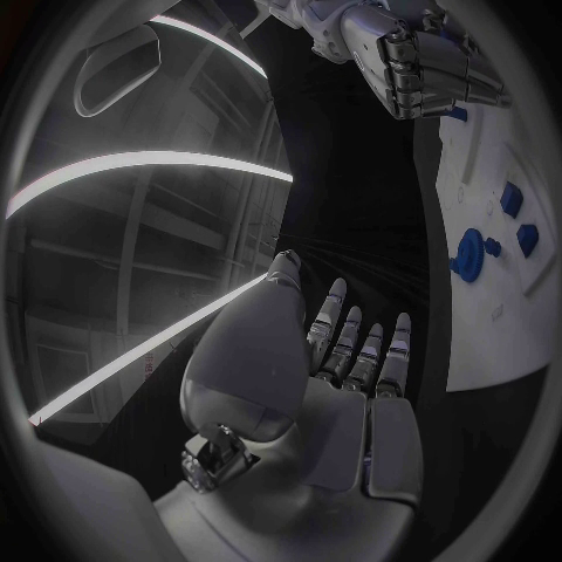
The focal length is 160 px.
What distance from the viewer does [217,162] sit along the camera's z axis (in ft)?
4.655
